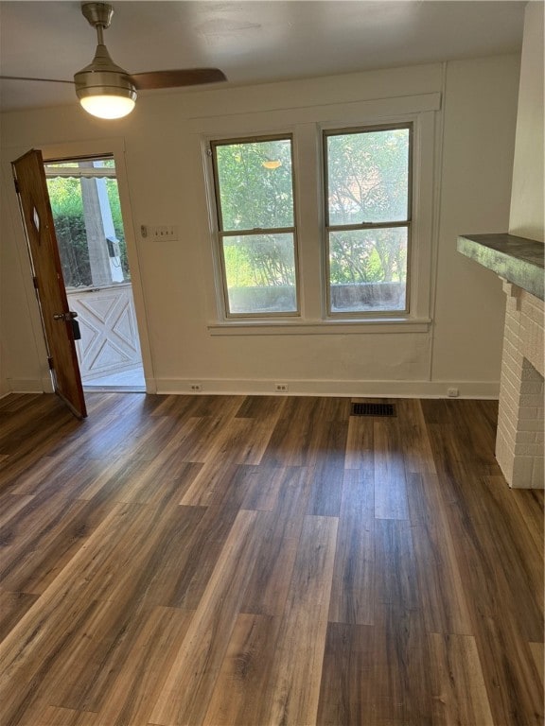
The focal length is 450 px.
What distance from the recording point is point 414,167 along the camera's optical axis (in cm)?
346

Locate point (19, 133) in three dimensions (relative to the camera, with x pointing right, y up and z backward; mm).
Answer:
(-2198, 1993, -3918)

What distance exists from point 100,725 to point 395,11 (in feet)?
10.9

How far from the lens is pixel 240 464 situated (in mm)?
3029

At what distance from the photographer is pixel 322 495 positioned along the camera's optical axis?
104 inches

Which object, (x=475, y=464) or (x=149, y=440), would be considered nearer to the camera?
(x=475, y=464)

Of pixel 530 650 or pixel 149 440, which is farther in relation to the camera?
pixel 149 440

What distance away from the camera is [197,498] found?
2.68m

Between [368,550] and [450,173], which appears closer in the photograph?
[368,550]

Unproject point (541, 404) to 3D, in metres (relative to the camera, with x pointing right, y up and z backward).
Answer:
(1.43, -0.22, -2.40)

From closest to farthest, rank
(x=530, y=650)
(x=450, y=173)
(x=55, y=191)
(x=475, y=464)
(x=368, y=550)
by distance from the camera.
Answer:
(x=530, y=650)
(x=368, y=550)
(x=475, y=464)
(x=450, y=173)
(x=55, y=191)

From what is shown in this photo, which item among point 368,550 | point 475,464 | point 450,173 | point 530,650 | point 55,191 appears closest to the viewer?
point 530,650

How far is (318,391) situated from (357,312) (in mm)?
789

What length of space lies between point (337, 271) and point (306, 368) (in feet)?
2.92

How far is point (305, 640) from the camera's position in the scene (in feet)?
5.70

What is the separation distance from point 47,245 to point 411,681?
379 cm

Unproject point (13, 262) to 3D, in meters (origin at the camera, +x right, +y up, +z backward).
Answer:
(-2.46, 0.96, -4.29)

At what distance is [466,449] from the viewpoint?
3.02m

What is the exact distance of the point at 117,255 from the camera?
602cm

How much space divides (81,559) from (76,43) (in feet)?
9.04

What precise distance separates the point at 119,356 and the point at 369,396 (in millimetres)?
3687

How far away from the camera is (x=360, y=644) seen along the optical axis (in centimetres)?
171

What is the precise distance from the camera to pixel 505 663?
1599mm
